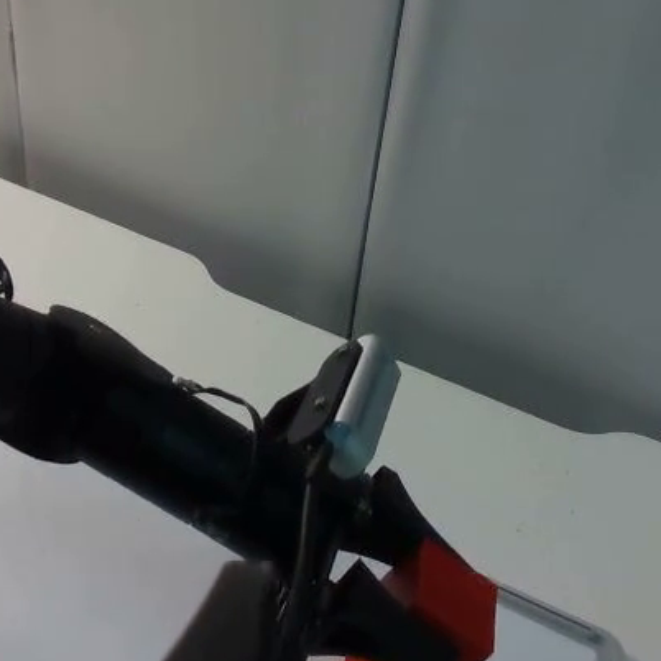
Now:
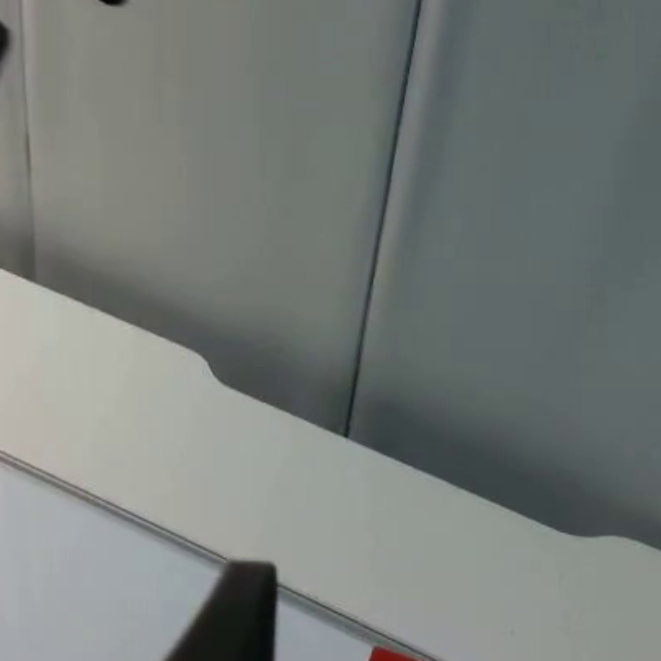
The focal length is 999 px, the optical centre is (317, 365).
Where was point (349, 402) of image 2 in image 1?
[352, 301]
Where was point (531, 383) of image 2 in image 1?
[538, 280]
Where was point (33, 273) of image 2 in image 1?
[25, 179]
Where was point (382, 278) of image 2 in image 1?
[383, 175]
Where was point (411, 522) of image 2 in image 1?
[417, 423]
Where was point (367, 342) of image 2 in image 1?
[369, 242]
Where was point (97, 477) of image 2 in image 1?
hidden
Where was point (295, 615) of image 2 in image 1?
hidden
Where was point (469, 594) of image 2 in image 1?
[475, 493]
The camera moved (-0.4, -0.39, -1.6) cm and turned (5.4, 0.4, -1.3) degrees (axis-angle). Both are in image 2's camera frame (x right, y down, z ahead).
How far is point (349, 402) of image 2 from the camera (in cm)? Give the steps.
Match in image 1: (352, 301)
Lens distortion: small
Corrected for the turn = (352, 301) rotated by (-5.4, -0.4, 1.3) degrees = (345, 396)
Parallax in y = 396 − 402 = -6 px, too small to triangulate
Depth ≈ 96.0 cm
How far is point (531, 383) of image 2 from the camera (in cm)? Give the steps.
Match in image 1: (538, 280)
Lens distortion: small
Corrected for the turn = (538, 280) rotated by (-5.4, -0.4, 1.3) degrees = (531, 379)
Parallax in y = 379 − 383 = -4 px, too small to triangulate
Depth ≈ 84.7 cm
